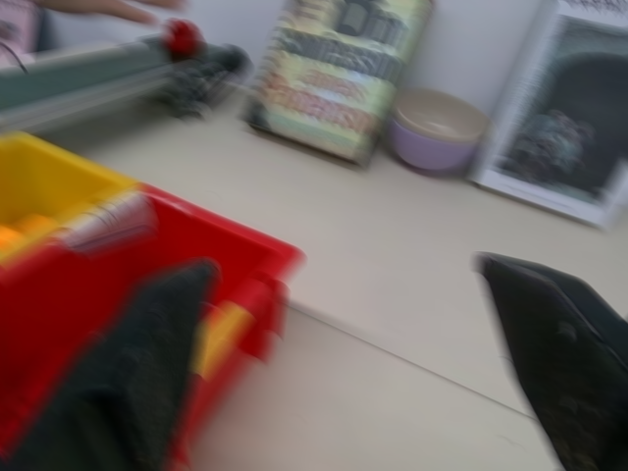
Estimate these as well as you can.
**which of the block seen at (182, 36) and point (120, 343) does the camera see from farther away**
The block seen at (182, 36)

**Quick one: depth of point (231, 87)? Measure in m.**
0.65 m

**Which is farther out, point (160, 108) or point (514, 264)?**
Point (160, 108)

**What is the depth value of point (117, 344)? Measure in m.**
0.06 m

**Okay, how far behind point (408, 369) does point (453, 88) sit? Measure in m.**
0.31 m

